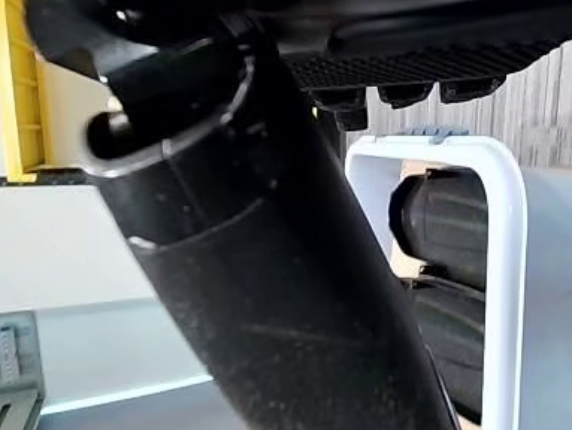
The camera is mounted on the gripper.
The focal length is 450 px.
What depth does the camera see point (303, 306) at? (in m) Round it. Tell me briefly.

About 0.06 m from the camera.

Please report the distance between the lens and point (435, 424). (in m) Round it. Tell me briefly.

It's 0.08 m away.

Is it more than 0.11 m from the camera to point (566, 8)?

No.

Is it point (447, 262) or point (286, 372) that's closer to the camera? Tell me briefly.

The closer one is point (286, 372).

